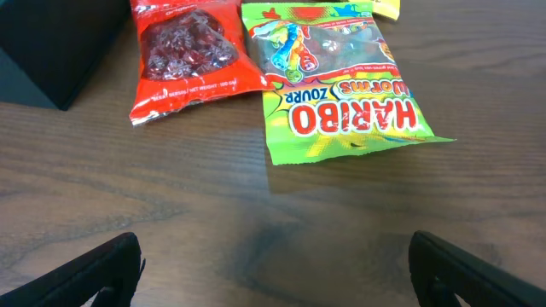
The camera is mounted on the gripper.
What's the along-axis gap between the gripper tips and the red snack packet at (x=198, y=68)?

152 millimetres.

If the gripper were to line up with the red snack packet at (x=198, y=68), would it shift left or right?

Left.

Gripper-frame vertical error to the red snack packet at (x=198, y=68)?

Up: 41 millimetres.

